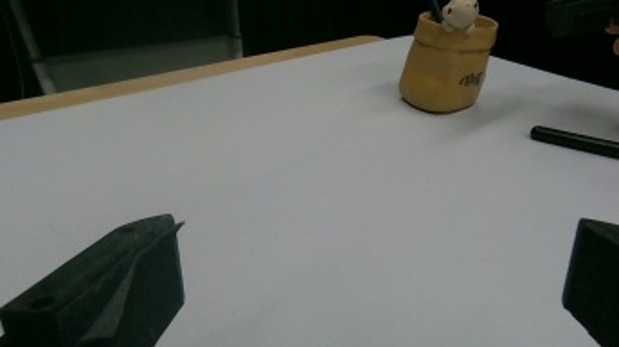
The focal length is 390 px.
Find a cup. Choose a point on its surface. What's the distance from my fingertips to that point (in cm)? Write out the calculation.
Where the fingertips would meet: at (366, 236), depth ≈ 11.4 cm
Cup: at (448, 56), depth ≈ 34.6 cm
Ahead = object depth - fingertip depth = 34.6 - 11.4 = 23.2 cm
Right of the fingertips ≈ 9.3 cm
Down from the fingertips ≈ -14.5 cm
Total distance = sqrt(ahead^2 + right^2 + down^2) = sqrt(23.2^2 + 9.3^2 + (-14.5)^2) = 28.9 cm
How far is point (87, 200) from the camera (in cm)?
24.5
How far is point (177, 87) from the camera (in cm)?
40.1
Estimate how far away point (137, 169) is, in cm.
27.6
